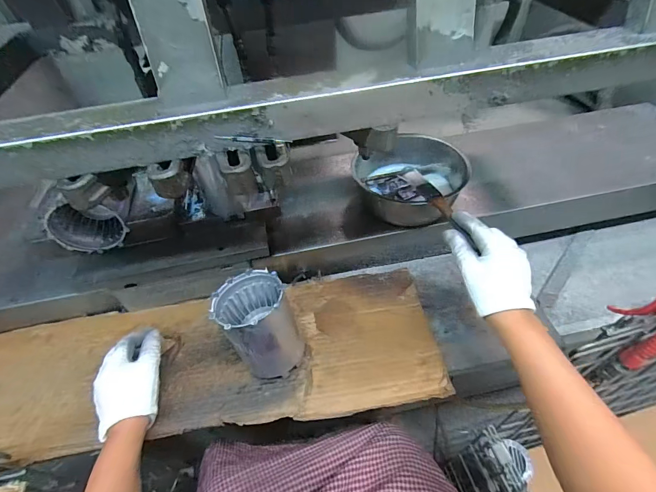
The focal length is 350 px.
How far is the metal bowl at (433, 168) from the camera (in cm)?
59.3
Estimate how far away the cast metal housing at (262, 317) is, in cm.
47.5
